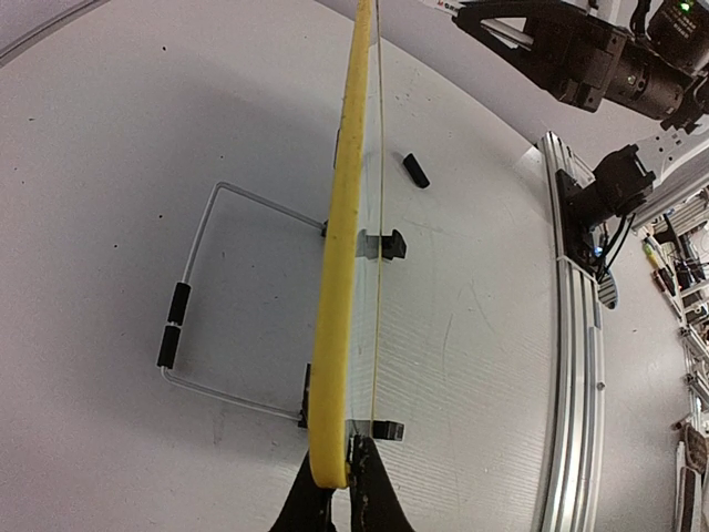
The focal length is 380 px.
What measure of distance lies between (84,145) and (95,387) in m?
0.200

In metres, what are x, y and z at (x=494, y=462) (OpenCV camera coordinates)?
(0.137, 0.186, 0.293)

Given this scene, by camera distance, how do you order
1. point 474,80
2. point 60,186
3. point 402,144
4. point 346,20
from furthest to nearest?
point 474,80 > point 346,20 > point 402,144 > point 60,186

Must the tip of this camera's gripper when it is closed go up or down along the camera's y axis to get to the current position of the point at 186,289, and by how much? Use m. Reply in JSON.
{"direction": "up", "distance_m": 0.031}

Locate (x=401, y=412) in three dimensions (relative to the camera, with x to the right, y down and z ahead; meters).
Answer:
(0.045, 0.121, 0.280)

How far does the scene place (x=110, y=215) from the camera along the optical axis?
0.247 metres

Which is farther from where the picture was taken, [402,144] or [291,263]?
[402,144]

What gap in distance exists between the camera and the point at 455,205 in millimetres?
422

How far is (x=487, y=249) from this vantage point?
0.414 m

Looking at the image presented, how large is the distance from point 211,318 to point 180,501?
0.418ft

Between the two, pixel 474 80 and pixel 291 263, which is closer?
pixel 291 263

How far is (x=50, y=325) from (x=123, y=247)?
0.258 ft

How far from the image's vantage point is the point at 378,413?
27.2 centimetres

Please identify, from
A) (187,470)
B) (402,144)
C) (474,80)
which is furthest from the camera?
(474,80)

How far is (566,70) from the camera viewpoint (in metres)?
0.204

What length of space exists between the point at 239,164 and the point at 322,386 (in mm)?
294

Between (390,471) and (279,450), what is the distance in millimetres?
88

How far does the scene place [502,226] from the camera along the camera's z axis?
448 millimetres

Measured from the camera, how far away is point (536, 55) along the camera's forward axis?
0.211 meters

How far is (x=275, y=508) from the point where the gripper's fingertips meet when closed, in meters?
0.168

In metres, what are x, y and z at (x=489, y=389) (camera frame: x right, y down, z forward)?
(0.137, 0.123, 0.326)

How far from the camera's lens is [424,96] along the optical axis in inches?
20.14

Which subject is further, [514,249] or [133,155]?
[514,249]

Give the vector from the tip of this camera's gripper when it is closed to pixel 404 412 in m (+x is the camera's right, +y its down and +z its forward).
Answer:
(0.047, 0.070, 0.187)

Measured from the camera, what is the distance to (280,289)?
0.283 meters

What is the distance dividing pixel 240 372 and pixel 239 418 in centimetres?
3.1

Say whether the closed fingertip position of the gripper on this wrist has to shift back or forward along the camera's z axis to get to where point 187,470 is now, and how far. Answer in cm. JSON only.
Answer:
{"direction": "forward", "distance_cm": 10.5}
